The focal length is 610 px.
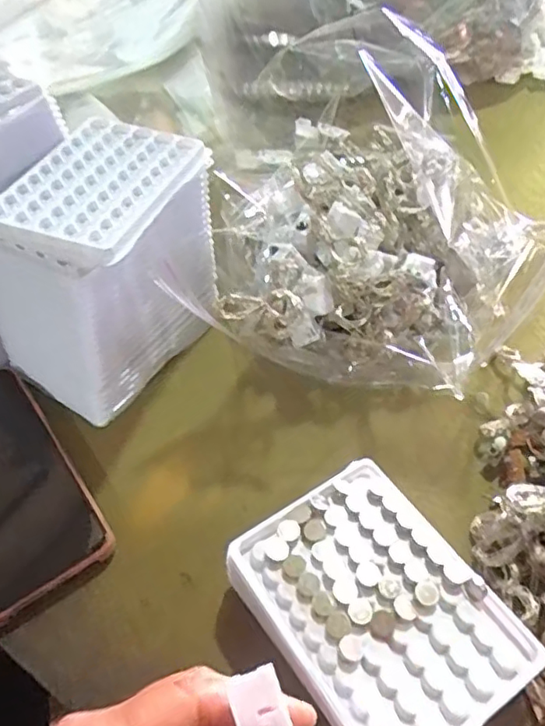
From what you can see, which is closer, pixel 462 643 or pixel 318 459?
pixel 462 643

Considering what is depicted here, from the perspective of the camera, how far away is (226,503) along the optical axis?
368 millimetres

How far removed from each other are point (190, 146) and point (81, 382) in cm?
17.2

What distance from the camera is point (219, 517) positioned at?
1.188 feet

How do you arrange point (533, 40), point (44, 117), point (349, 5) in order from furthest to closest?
1. point (533, 40)
2. point (349, 5)
3. point (44, 117)

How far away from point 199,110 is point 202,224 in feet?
1.281

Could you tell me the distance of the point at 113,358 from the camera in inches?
15.89

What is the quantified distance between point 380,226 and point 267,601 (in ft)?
0.792

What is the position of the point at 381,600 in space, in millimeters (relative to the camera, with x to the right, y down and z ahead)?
(52, 114, 290)

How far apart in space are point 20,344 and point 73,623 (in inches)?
7.25

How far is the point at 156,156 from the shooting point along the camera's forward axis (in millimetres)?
384

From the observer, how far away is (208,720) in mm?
228

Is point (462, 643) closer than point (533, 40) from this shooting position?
Yes

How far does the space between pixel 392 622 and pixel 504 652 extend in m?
0.052

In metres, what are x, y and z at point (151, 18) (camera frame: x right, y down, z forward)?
(-0.160, -0.456, 0.802)

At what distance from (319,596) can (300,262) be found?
21.2 centimetres

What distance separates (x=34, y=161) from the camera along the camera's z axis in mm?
377

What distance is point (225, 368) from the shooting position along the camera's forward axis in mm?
434

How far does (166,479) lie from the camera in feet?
1.248

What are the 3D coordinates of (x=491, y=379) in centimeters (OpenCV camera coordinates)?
(15.5, 1.2, 42.6)

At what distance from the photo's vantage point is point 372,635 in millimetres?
281

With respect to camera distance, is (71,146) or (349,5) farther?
(349,5)

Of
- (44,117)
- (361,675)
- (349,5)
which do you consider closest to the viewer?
(361,675)
